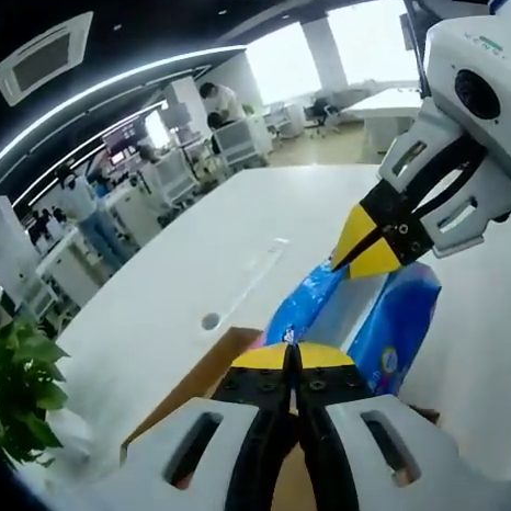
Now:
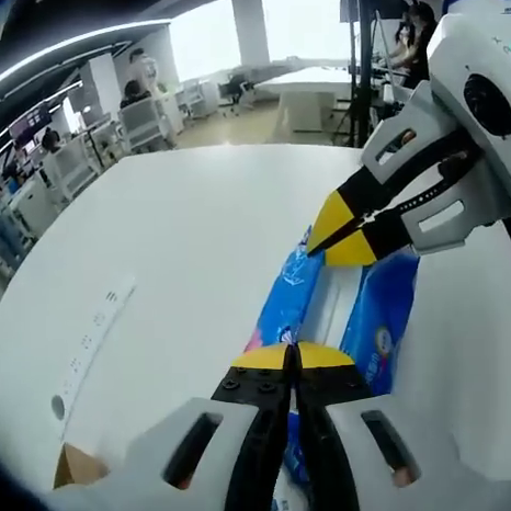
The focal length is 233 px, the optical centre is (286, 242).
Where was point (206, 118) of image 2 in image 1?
[294, 139]
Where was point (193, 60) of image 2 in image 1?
[274, 84]
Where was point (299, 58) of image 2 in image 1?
[376, 81]
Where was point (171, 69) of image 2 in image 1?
[254, 92]
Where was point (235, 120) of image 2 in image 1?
[321, 141]
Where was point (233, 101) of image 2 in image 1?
[318, 123]
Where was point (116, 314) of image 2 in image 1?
[277, 259]
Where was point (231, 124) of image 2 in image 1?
[318, 145]
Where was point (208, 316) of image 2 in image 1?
hidden
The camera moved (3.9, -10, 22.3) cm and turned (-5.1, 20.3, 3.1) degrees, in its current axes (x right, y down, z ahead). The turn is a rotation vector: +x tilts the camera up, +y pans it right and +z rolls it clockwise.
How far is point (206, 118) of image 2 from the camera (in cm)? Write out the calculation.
Match in image 1: (294, 139)
Lens distortion: too large to triangulate
Depth by eye ≈ 375.3 cm
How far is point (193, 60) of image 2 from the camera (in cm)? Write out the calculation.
Match in image 1: (274, 84)
Lens distortion: too large to triangulate
Depth by eye ≈ 351.1 cm
